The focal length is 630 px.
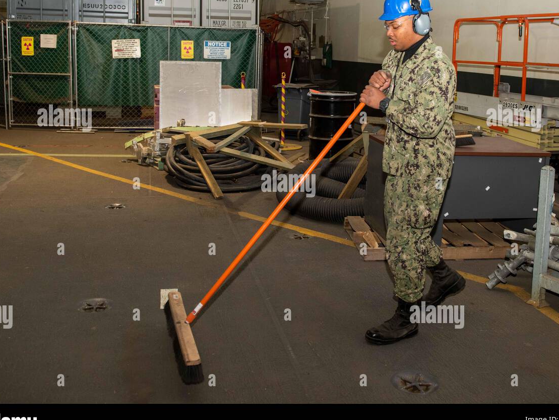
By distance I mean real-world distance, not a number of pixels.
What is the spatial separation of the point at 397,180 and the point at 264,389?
1.59 metres

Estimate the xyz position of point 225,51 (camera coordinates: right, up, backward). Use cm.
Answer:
(-122, 357, -1418)

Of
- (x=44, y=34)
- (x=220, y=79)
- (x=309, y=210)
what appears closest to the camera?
(x=309, y=210)

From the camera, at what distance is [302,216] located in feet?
24.3

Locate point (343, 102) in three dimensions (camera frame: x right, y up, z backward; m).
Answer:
(1.01, 1.71, -9.99)

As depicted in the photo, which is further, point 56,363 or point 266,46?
point 266,46

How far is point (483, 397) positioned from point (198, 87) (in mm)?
7662

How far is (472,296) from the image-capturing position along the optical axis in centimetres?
513

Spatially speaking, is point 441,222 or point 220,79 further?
point 220,79

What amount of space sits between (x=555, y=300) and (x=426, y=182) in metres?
1.90

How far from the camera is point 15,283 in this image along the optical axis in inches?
206

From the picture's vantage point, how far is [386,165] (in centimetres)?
423

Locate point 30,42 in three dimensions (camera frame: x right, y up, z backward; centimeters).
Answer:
(-547, 369, -1387)

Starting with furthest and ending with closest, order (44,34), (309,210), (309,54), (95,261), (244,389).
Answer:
1. (309,54)
2. (44,34)
3. (309,210)
4. (95,261)
5. (244,389)

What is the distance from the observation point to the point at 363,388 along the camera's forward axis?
3.66 metres

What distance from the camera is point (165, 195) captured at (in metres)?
8.31

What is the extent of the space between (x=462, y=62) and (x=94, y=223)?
5965mm

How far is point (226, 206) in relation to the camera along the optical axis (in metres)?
7.89

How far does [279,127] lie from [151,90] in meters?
5.08

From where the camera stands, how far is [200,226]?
697cm

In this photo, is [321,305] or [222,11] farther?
[222,11]

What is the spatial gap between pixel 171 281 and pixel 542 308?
119 inches

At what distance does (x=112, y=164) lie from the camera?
10.4m
